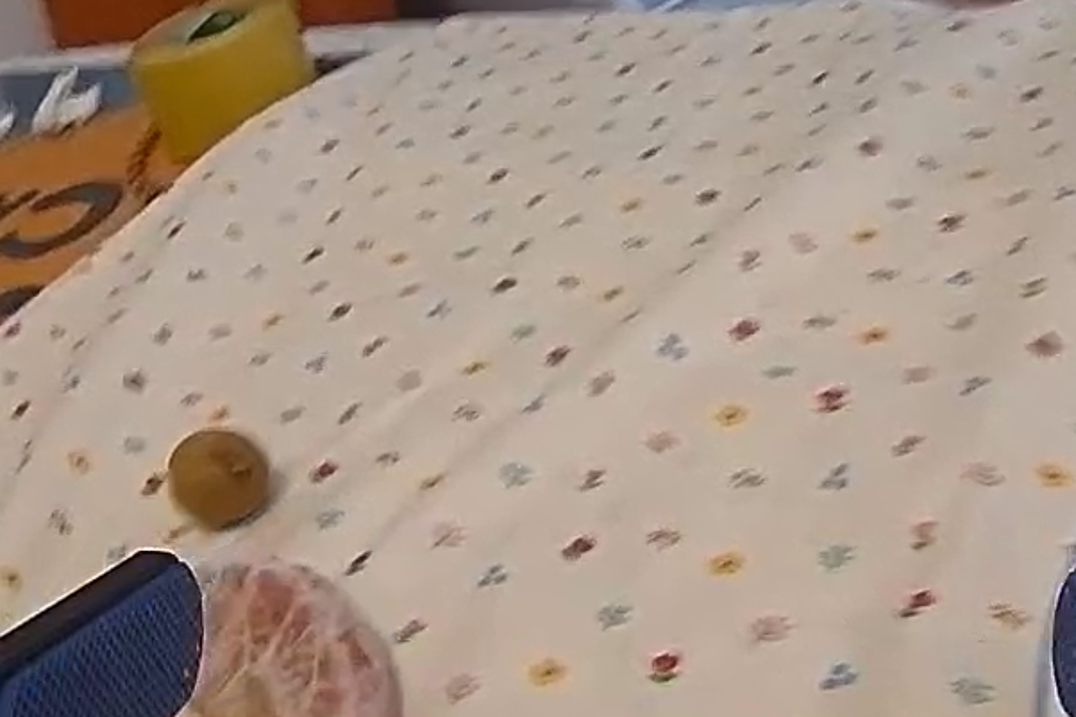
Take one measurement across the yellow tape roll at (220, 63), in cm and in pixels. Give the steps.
Actual span ≈ 7.8 cm
Edge pixels: (149, 108), (299, 16)
Span in pixels = sqrt((299 - 149)^2 + (108 - 16)^2) = 176 px
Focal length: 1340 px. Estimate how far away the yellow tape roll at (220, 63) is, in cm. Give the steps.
Distance = focal length * actual span / span in pixels = 1340 * 7.8 / 176 = 59.4 cm
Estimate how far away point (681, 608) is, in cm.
28.2
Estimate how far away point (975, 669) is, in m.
0.241
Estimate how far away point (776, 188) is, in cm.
40.5
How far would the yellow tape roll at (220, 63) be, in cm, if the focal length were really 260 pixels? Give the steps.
Distance = focal length * actual span / span in pixels = 260 * 7.8 / 176 = 11.5 cm
